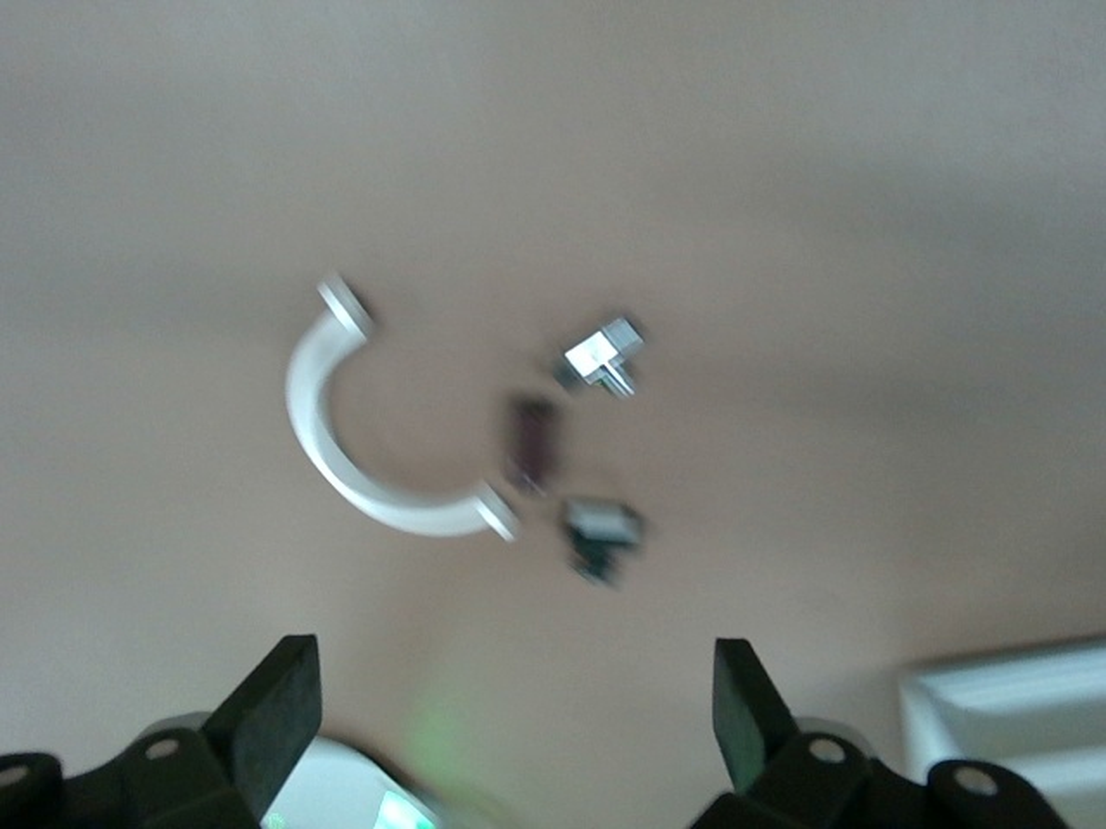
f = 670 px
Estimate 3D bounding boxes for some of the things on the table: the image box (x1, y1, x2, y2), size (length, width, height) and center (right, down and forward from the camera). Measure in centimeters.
1. white curved handle: [285, 275, 517, 541], [21.1, 9.8, 2.0], [-11.8, 1.6, 46.6] cm
2. silver metal connector: [556, 316, 645, 397], [5.5, 5.0, 1.7], [3.1, -3.8, 42.9] cm
3. black plastic part: [506, 397, 560, 496], [6.5, 3.5, 1.8], [-1.4, 2.0, 46.0] cm

